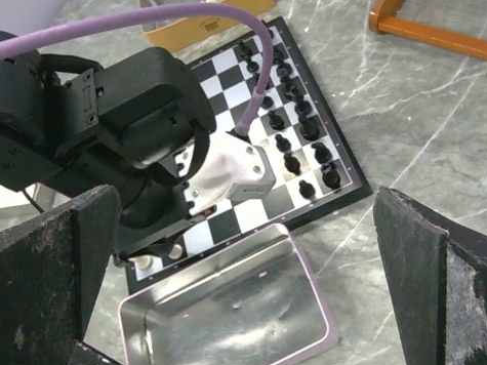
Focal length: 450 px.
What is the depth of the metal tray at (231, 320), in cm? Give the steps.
Actual size: about 19.5 cm
Edges: (127, 361), (314, 281)
Apparent size = sqrt((314 - 127)^2 + (361 - 281)^2) = 203 px
Distance from the camera = focal length * actual size / apparent size = 450 * 19.5 / 203 = 43.2 cm
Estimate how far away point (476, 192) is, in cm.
42.4
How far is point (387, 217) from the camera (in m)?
0.13
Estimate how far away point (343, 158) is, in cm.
47.0
